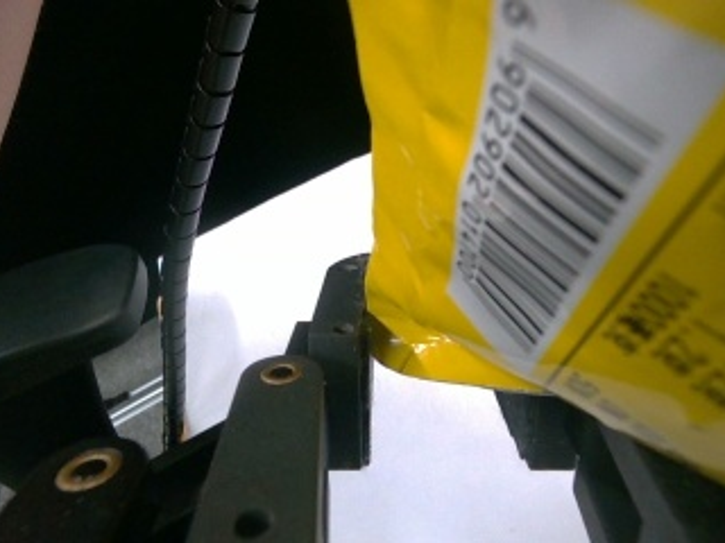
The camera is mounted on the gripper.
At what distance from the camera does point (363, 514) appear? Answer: Approximately 20.8 cm
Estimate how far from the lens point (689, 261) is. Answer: Approximately 4.1 cm
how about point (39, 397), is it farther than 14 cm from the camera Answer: Yep
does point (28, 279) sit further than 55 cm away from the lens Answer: Nope
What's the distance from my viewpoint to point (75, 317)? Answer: Approximately 25.3 cm
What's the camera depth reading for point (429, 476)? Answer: Approximately 21.0 cm
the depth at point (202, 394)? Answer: Approximately 28.6 cm
